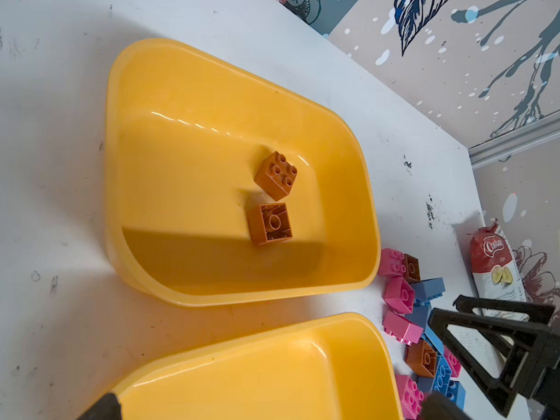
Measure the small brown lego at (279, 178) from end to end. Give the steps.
Actual span: about 3.6 cm
Opposite edges: (262, 162), (291, 189)
Apparent span = sqrt((291 - 262)^2 + (189 - 162)^2) = 40 px
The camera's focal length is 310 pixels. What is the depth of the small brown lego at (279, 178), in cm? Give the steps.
Distance from the camera = focal length * actual span / apparent span = 310 * 3.6 / 40 = 27.9 cm
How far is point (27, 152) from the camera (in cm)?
19.5
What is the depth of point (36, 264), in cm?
18.5
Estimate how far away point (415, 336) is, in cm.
38.6
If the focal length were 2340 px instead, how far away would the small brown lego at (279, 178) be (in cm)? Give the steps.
Distance from the camera = focal length * actual span / apparent span = 2340 * 3.6 / 40 = 210.6 cm
